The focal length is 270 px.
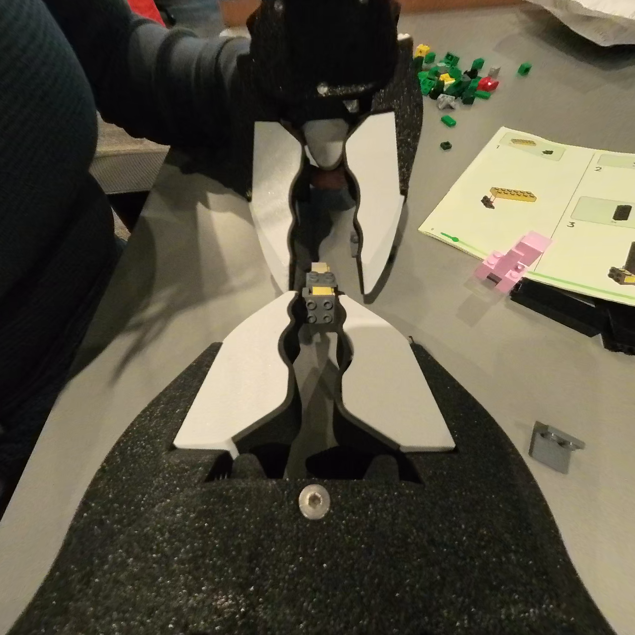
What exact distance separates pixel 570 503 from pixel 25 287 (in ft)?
1.068

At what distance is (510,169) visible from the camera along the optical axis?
0.241 meters

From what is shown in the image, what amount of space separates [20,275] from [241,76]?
0.173 m

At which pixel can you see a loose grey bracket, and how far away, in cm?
(553, 446), 13.4 cm

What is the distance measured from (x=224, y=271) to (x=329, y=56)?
0.141m

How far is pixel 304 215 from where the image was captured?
0.750 ft

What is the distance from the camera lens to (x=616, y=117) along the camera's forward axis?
10.66 inches

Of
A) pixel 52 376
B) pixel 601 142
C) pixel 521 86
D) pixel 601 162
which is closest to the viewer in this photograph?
pixel 52 376

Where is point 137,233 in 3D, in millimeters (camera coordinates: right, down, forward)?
(-154, -72, 229)

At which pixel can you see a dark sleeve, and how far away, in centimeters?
[103,86], 24.1 centimeters

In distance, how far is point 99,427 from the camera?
0.154 m

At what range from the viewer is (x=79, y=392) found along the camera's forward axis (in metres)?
0.165

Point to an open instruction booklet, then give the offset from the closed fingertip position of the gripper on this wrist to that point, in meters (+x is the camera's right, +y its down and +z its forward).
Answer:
(532, 192), offset (0.182, -0.096, 0.082)

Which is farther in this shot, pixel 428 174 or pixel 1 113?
pixel 428 174

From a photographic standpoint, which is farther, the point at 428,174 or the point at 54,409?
the point at 428,174

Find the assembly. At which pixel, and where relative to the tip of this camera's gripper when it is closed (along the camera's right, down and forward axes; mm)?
[321,311], offset (2, 6, -9)

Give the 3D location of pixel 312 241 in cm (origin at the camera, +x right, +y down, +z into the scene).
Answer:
(-0.4, -6.1, 21.4)

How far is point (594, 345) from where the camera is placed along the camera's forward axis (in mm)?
161

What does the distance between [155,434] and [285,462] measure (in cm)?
9.3

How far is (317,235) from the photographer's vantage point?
8.55 inches

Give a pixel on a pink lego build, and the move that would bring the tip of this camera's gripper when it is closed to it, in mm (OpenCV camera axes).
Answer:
(508, 264), offset (120, -23, 24)

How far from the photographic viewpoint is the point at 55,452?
149 mm
